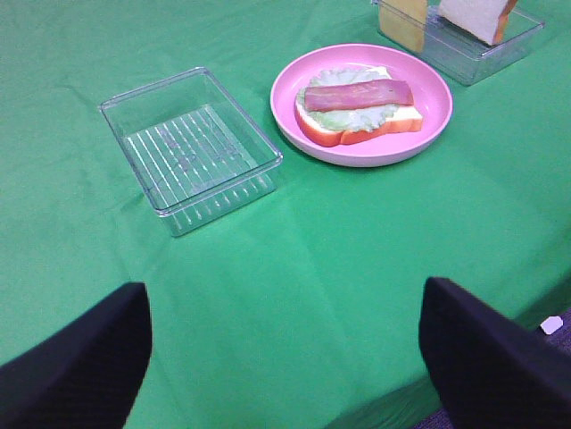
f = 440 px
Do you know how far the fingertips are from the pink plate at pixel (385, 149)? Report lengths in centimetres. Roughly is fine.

Measured from the fingertips, the pink plate at pixel (385, 149) is 40 cm away.

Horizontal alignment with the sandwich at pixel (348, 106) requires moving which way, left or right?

Relative to the end effector, the sandwich at pixel (348, 106) falls on the right.

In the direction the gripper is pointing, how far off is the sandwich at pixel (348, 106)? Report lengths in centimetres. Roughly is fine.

Along where the gripper points, the separation between its tips and the sandwich at pixel (348, 106) is 41 cm.

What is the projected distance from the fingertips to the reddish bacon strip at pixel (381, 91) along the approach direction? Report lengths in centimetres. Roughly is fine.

The remaining forward travel before the fingers are even with the reddish bacon strip at pixel (381, 91) is 42 cm.

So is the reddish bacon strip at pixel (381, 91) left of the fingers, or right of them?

Relative to the end effector, the reddish bacon strip at pixel (381, 91) falls on the right.

